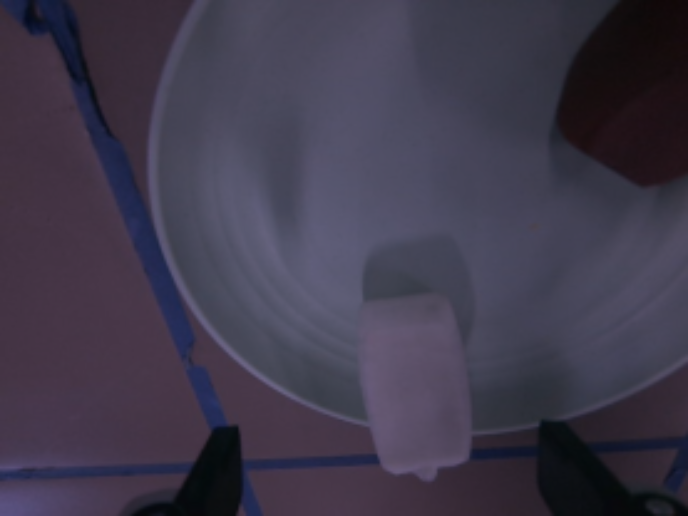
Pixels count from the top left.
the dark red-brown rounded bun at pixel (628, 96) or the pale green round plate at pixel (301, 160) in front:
the dark red-brown rounded bun
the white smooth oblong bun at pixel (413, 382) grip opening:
4 centimetres
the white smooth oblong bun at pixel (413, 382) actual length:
7 centimetres
